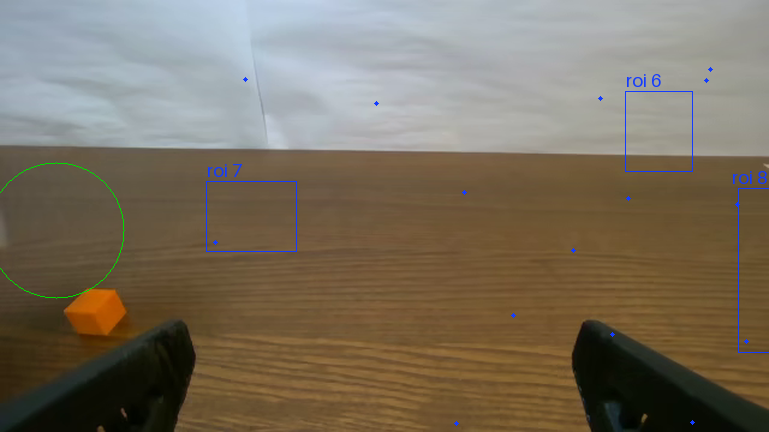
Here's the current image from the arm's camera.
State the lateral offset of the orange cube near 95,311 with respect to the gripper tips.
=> left: 23.3 centimetres
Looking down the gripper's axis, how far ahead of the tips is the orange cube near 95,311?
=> 16.3 centimetres
